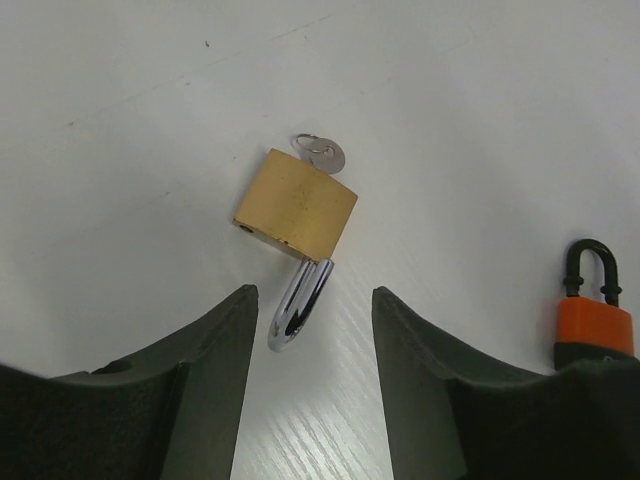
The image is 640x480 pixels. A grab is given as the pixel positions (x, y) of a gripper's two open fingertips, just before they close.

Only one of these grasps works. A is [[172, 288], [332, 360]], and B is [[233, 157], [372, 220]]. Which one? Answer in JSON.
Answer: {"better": "B", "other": "slips"}

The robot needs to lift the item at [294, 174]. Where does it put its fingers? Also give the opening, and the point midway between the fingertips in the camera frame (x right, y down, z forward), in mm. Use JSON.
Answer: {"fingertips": [[209, 202], [356, 263]], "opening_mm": 76, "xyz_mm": [-17, -5, 186]}

